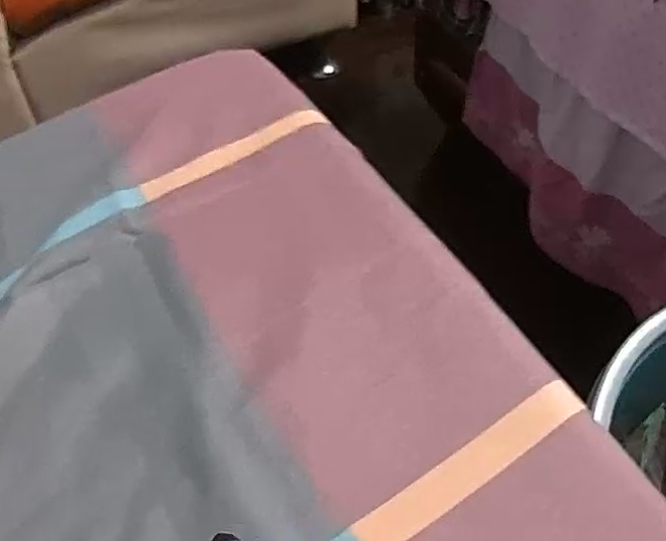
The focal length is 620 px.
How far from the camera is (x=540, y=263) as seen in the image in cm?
92.3

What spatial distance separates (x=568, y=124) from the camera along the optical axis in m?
0.56

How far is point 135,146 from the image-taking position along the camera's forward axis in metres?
0.34

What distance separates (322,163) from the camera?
313 millimetres

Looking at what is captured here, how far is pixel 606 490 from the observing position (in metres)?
0.19

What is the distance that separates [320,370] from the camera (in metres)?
0.23

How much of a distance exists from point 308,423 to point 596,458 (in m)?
0.10

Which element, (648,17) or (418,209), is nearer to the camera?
(648,17)

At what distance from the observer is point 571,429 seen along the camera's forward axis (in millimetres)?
203

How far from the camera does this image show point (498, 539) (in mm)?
180

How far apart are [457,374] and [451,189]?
0.87m

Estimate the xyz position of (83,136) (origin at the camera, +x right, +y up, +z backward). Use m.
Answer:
(-0.159, 0.087, -0.361)

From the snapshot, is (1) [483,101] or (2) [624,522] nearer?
(2) [624,522]

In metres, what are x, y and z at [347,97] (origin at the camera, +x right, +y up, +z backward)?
(0.016, 0.366, -1.278)

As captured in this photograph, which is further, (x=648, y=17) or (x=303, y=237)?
(x=648, y=17)

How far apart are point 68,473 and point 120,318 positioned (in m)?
0.07

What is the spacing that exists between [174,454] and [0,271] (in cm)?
15.8

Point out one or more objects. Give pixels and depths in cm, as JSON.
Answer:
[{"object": "striped tabletop", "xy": [216, 345], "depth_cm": 24.4}]
